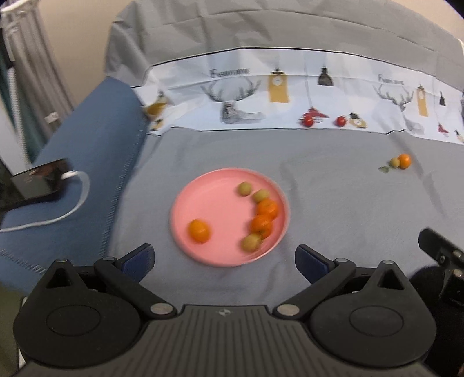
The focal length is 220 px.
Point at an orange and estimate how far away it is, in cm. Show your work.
Position in the image: (199, 229)
Edges: (190, 222), (208, 240)
Size in the image = √((208 − 190)² + (240 − 222)²) = 25 px
True size ≈ 4.1 cm
Depth = focal length × true size / size in the image = 220 × 4.1 / 25 = 36.1 cm
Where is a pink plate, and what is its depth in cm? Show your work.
Position in the image: (210, 198)
Edges: (170, 217), (289, 217)
Size in the image = 289 − 170 = 119 px
True size ≈ 20.2 cm
Depth = focal length × true size / size in the image = 220 × 20.2 / 119 = 37.3 cm
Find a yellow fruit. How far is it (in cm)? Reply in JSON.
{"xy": [261, 194], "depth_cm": 38.7}
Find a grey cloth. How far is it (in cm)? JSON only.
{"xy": [361, 214], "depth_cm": 35.9}
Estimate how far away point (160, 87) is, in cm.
57.5
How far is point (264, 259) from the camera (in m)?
0.329
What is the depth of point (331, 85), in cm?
59.0
